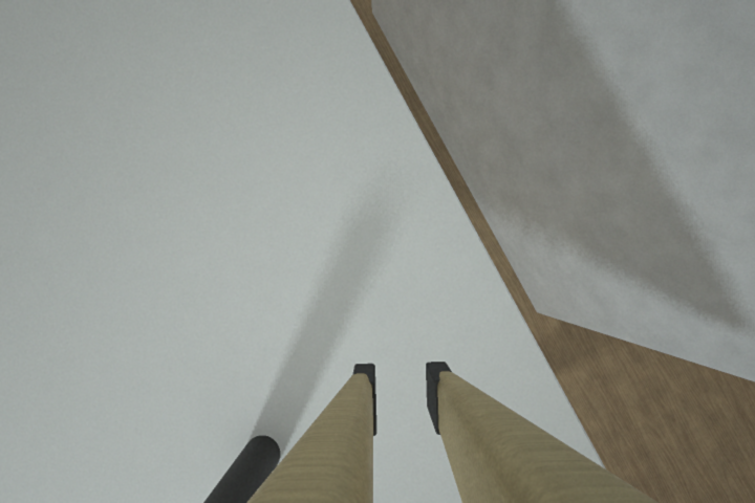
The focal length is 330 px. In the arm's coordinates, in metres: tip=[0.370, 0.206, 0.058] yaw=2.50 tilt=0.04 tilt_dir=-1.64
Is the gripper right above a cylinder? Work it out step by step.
Cylinder: at (246, 472)
Where the gripper would land: (391, 326)
Error right in the image ≈ -0.105 m
Error up in the image ≈ -0.090 m
Image right, in the arm's axes = (cos(yaw), sin(yaw)) = (cos(2.50), sin(2.50)) = (-0.801, 0.598)
Image up, in the arm's axes = (-sin(yaw), cos(yaw)) = (-0.598, -0.801)
Move = error right × image right + error up × image up = -0.105 × (-0.801, 0.598) + (-0.090) × (-0.598, -0.801) = (0.138, 0.009) m
New position = tip + move = (0.370, 0.206) + (0.138, 0.009) = (0.508, 0.215) m
Distance to move = √(0.138² + 0.009²) = 0.138 m
Lined up (within 0.02 m)? 0.138 ≥ 0.02, so no
